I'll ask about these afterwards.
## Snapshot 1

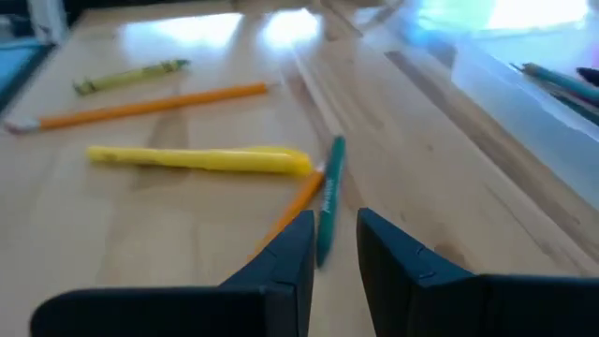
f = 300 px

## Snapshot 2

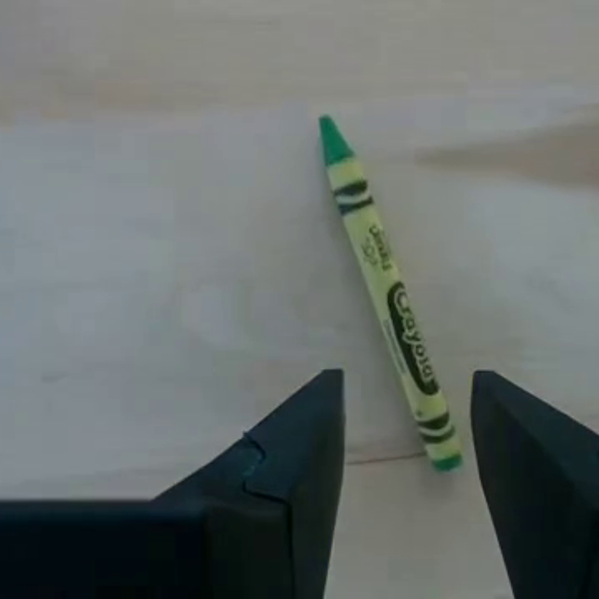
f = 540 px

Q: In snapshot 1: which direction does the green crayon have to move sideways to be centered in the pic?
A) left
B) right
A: B)
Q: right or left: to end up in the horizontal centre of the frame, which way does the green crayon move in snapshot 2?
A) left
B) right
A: A)
